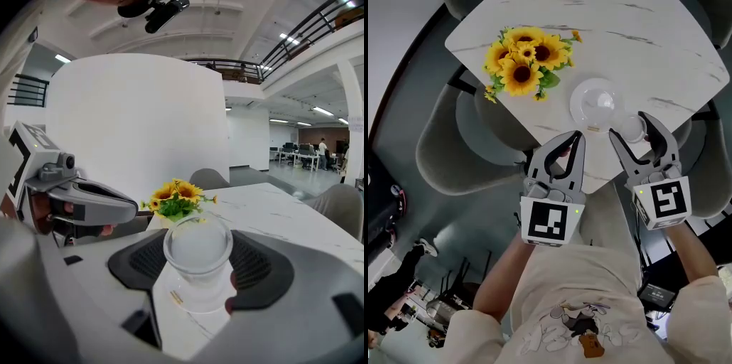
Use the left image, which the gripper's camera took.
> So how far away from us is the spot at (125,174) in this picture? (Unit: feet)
It's 4.2 feet away.
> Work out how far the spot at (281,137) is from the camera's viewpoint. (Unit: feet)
The camera is 12.5 feet from the spot at (281,137).
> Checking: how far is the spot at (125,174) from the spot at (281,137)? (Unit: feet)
It's about 21.4 feet.
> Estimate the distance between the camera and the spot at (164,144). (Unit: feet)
Estimated at 4.0 feet.
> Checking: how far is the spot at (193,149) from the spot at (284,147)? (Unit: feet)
Estimated: 19.3 feet.
